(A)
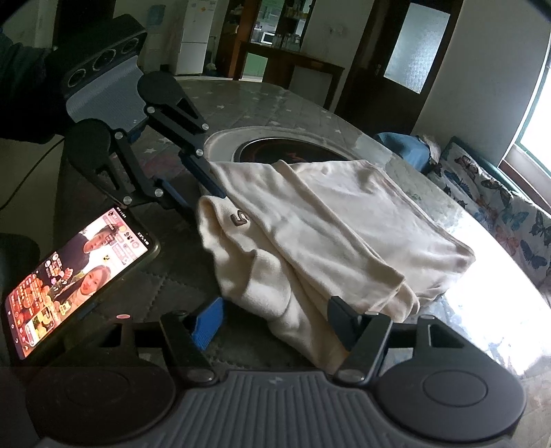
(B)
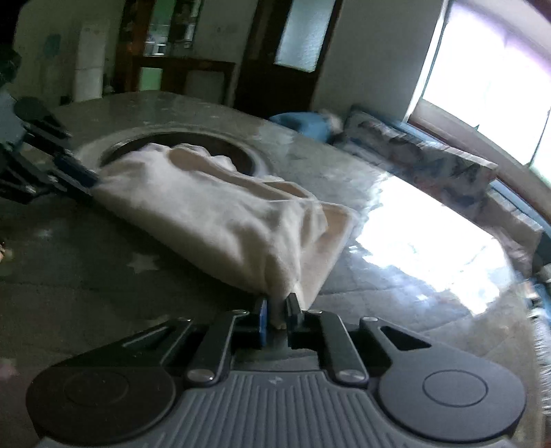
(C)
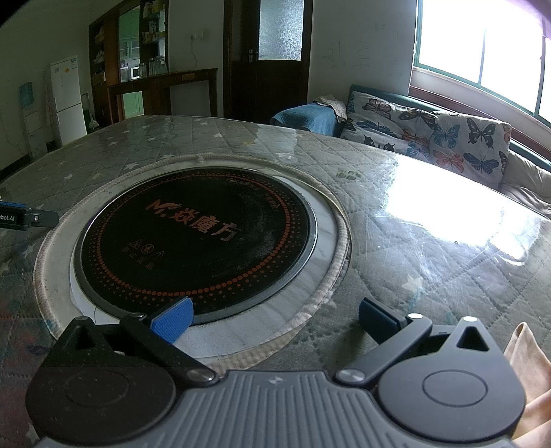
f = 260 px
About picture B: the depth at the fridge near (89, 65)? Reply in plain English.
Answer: That's 2378 millimetres.
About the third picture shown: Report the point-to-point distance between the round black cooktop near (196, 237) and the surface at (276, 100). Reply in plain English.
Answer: roughly 2343 millimetres
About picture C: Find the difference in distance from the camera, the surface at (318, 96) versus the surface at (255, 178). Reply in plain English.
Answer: I'd say 1478 millimetres.
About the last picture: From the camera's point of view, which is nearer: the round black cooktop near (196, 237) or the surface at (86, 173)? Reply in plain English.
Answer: The round black cooktop near (196, 237) is nearer.
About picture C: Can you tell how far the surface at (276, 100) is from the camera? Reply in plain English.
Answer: About 2167 millimetres from the camera.
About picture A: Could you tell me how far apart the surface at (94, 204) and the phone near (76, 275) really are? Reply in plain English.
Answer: My estimate is 108 millimetres.
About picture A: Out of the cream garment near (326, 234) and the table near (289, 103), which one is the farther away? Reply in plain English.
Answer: The table.
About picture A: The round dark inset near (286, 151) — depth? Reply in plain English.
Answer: Somewhere near 421 millimetres.
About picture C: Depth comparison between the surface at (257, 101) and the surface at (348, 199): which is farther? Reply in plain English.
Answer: That would be the surface at (257, 101).
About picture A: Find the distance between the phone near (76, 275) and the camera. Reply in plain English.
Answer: The depth is 146 millimetres.
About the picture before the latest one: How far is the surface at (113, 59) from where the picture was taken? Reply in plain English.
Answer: Estimated at 3007 millimetres.
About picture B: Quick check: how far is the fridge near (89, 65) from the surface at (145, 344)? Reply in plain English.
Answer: It's about 4426 millimetres.
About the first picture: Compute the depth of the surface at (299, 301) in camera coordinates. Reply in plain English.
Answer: The camera is 185 millimetres from the surface at (299, 301).
